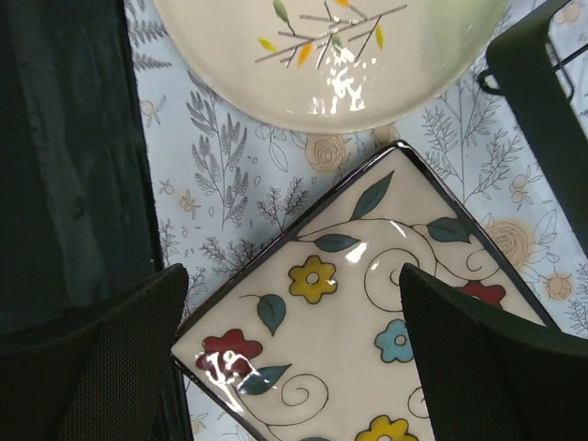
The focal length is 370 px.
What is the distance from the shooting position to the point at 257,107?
0.723ft

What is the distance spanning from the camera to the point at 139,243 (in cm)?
24.9

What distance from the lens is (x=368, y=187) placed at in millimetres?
228

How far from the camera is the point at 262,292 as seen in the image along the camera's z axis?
9.61 inches

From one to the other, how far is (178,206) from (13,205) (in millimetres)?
108

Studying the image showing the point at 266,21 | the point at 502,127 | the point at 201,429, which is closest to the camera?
the point at 266,21

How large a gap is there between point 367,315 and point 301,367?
0.061 m

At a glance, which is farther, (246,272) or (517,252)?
(517,252)

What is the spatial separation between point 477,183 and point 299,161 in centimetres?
12.0

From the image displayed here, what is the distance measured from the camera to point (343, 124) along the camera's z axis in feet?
0.733

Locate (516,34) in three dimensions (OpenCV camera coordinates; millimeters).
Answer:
(111, -93, 182)

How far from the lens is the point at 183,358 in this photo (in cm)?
24.8

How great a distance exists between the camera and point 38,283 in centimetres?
25.2

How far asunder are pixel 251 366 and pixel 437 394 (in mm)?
177

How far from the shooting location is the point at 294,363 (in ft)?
0.855

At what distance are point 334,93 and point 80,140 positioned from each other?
0.531ft

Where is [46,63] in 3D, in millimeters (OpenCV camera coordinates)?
(-150, -95, 221)

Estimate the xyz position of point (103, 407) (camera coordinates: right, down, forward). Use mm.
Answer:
(-44, 43, 83)

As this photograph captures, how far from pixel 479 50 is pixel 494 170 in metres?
0.077

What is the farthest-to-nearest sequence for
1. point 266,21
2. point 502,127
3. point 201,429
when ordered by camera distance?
point 201,429 → point 502,127 → point 266,21

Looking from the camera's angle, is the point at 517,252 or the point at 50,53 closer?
the point at 50,53

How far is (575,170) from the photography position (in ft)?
0.626
